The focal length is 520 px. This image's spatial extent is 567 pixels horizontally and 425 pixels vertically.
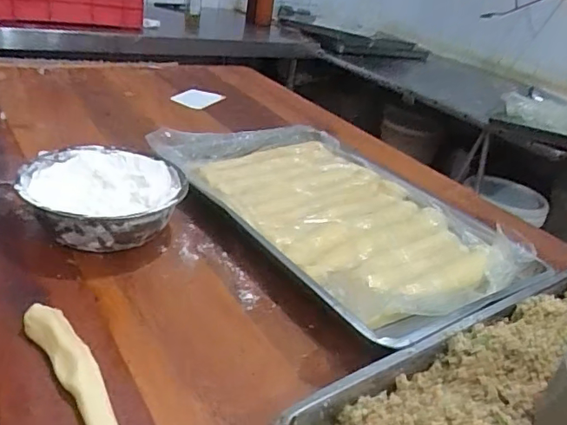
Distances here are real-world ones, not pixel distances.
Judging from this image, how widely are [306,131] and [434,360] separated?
25.33 inches

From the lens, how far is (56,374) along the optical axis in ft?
1.628

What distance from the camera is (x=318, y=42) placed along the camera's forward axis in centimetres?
211.9

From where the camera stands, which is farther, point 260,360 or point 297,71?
point 297,71

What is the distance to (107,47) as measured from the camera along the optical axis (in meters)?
1.845

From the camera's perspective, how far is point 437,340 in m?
0.580

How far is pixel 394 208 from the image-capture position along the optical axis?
2.906ft

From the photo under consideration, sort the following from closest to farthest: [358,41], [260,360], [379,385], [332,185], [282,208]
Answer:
[379,385], [260,360], [282,208], [332,185], [358,41]

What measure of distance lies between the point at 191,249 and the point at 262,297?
5.57 inches

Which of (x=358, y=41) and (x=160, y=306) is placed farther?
(x=358, y=41)

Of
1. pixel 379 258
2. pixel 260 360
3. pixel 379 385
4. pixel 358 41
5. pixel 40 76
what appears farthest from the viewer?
pixel 358 41

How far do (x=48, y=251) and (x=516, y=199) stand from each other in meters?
1.611

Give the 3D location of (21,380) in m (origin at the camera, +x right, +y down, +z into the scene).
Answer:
(-0.254, 0.163, 0.500)

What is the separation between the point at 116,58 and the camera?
6.080ft

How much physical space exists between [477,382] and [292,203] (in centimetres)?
42.5

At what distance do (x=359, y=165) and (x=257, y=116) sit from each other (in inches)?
18.41

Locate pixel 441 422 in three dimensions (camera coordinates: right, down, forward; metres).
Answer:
(0.136, 0.181, 0.442)

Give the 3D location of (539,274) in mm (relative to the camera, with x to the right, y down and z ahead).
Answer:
(366, 89, 736)

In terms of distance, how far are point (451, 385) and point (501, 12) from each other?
195.2 centimetres

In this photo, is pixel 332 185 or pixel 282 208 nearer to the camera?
pixel 282 208

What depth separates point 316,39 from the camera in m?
2.128

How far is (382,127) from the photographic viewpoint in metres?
2.411

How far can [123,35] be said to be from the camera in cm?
182.4
